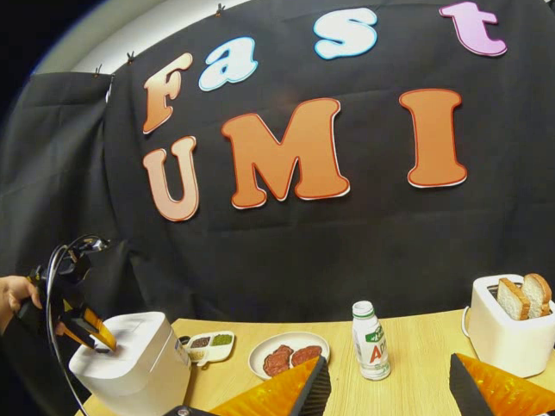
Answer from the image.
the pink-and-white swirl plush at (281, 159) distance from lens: No pink-and-white swirl plush visible.
